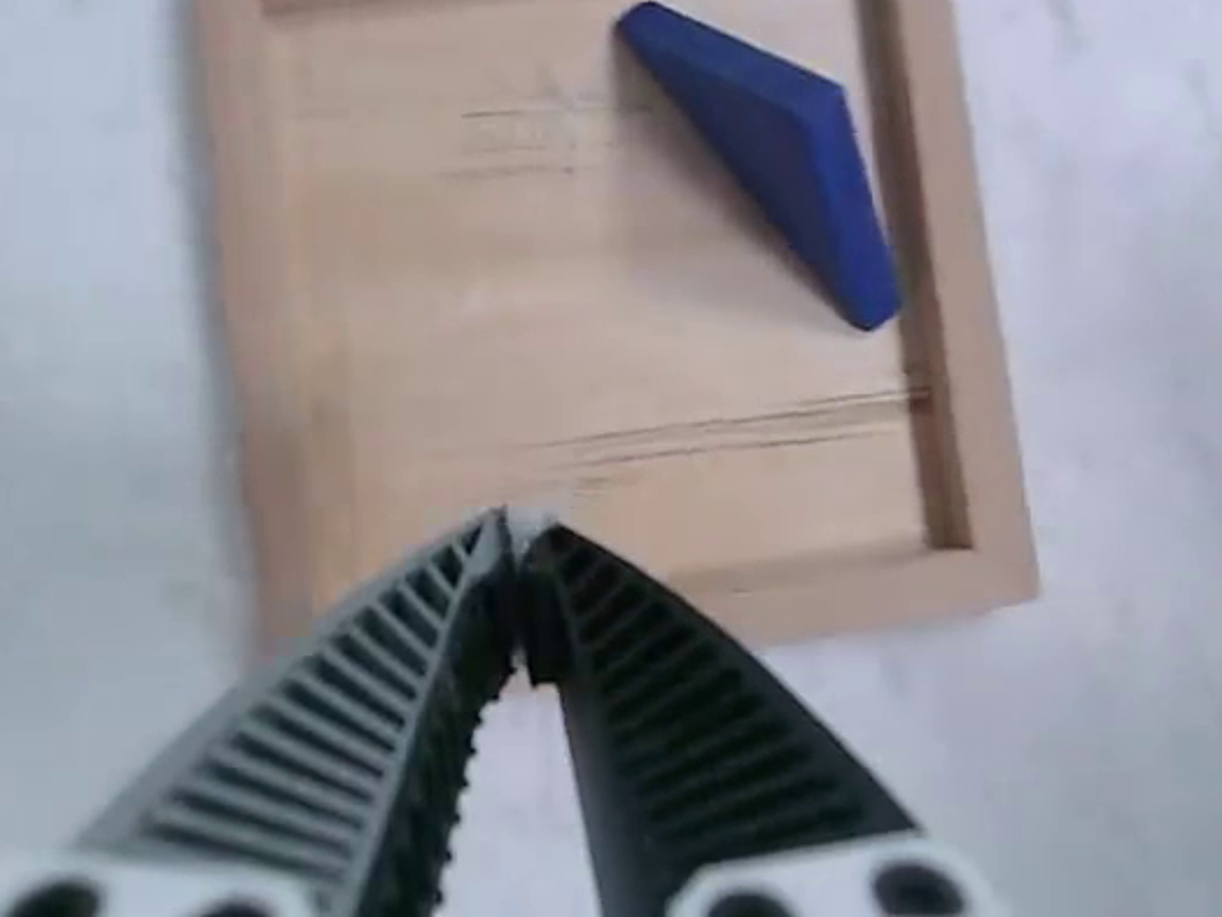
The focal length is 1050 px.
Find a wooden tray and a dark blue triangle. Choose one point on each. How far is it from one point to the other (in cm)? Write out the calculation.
Wooden tray: at (504, 288), depth ≈ 16.8 cm
Dark blue triangle: at (773, 117), depth ≈ 15.8 cm
Gap across the image ≈ 4.8 cm
Depth gap = 16.8 - 15.8 = 1.0 cm
Straight-line distance = √(gap across the image² + depth gap²) = √(4.8² + 1.0²) = 4.9 cm
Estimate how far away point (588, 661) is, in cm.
10.2
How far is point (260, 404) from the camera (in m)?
0.164
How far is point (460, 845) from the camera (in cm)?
16.1
